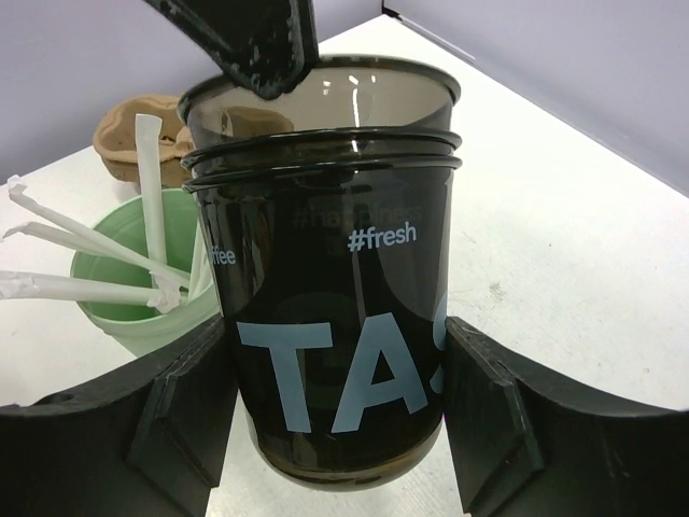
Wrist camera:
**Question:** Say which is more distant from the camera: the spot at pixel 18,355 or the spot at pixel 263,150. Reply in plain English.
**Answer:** It would be the spot at pixel 18,355.

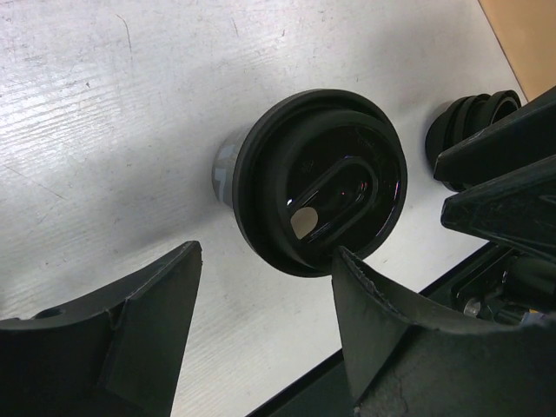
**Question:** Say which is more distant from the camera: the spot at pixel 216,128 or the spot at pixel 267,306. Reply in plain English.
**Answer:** It would be the spot at pixel 267,306.

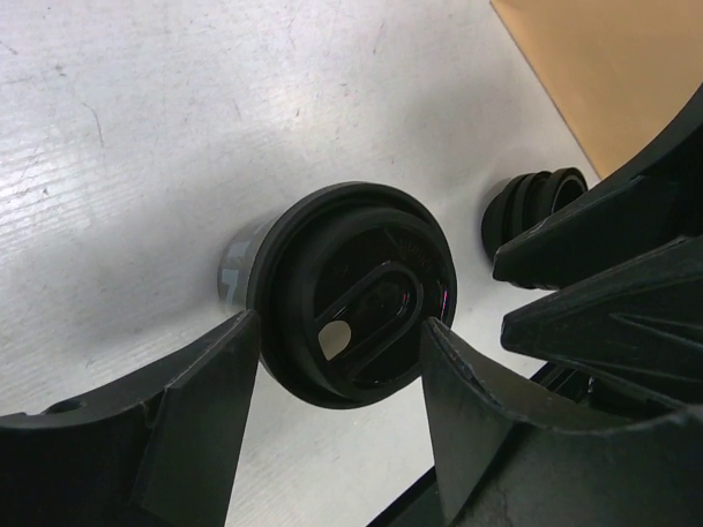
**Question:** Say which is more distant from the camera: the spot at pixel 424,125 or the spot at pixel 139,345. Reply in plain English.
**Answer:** It would be the spot at pixel 424,125.

